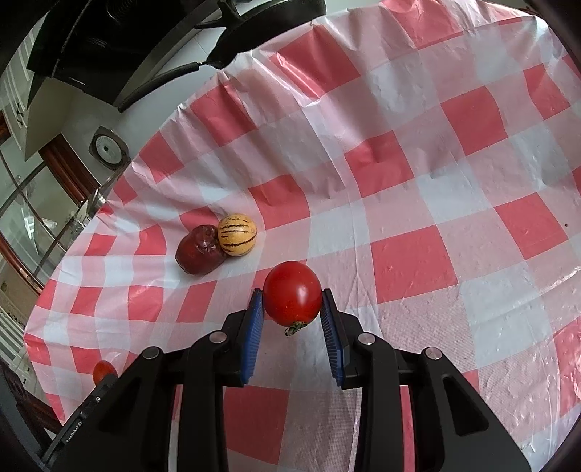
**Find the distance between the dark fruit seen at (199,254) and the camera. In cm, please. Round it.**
approximately 24 cm

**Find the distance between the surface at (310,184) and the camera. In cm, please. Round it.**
approximately 22 cm

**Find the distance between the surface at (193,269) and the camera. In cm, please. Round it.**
approximately 24 cm

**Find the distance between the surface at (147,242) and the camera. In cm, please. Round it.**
approximately 31 cm

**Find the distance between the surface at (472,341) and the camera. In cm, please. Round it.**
approximately 8 cm

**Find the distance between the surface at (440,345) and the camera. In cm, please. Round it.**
approximately 9 cm

